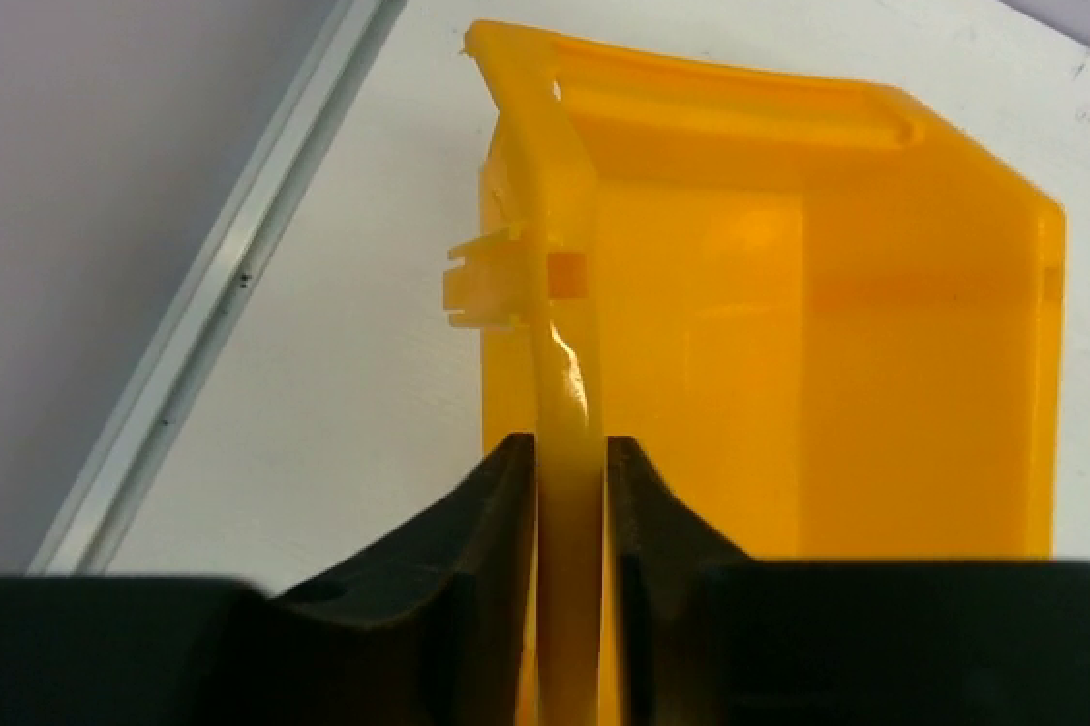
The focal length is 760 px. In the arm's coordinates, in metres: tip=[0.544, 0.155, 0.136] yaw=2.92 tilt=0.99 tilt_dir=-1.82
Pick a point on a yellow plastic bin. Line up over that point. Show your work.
Yellow plastic bin: pixel (835, 320)
Going straight down, the gripper lands at: (563, 488)
Gap right in the picture: about 0.082 m
Gap up in the picture: about 0.049 m
Picture right, in the arm's axes = (cos(yaw), sin(yaw)) = (cos(2.92), sin(2.92)) = (-0.976, 0.220)
Picture up, in the arm's axes = (-sin(yaw), cos(yaw)) = (-0.220, -0.976)
Move = gap right * picture right + gap up * picture up = 0.082 * (-0.976, 0.220) + 0.049 * (-0.220, -0.976) = (-0.091, -0.030) m
Target = tip + move = (0.544, 0.155) + (-0.091, -0.030) = (0.453, 0.125) m
Distance to move = sqrt((-0.091)^2 + (-0.030)^2) = 0.096 m
Already lined up (within 0.02 m)? 0.096 >= 0.02, so no
